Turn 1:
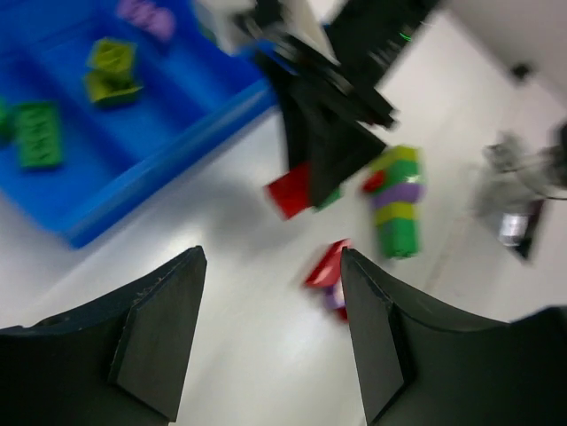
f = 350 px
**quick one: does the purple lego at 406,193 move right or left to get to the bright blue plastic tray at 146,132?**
Left.

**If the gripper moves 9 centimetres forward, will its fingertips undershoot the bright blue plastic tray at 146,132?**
Yes.

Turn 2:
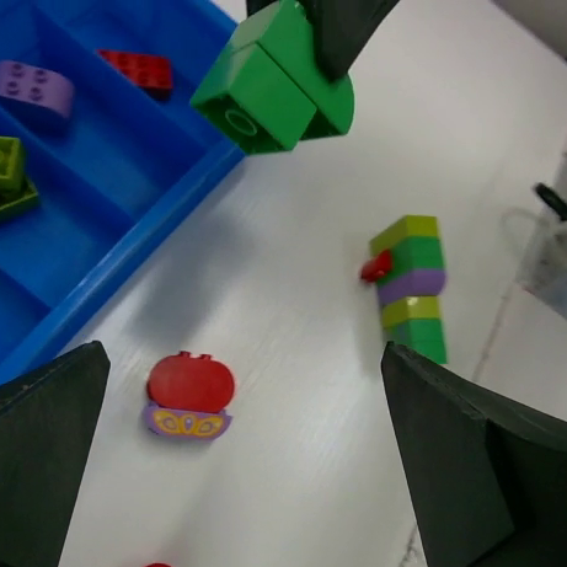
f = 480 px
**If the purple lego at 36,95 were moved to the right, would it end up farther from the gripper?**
No.

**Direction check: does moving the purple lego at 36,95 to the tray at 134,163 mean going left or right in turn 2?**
Right.

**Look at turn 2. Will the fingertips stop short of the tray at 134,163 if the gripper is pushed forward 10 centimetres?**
Yes.

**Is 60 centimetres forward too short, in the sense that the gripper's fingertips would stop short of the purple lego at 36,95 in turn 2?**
No.

